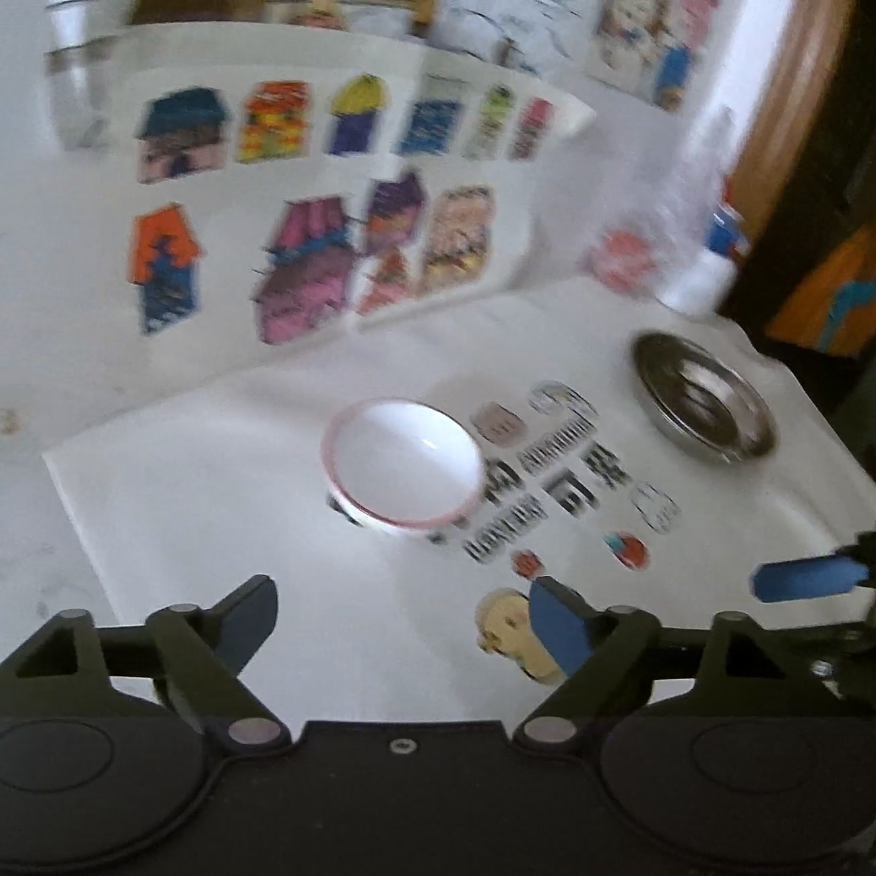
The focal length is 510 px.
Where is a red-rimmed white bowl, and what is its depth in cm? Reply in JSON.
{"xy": [403, 466], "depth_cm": 30.1}
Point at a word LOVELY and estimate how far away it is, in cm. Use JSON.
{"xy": [519, 518], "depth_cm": 31.1}
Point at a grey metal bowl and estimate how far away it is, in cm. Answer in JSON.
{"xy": [695, 399], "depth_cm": 43.0}
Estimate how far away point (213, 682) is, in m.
0.069
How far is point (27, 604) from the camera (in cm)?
21.4
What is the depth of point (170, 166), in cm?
20.5
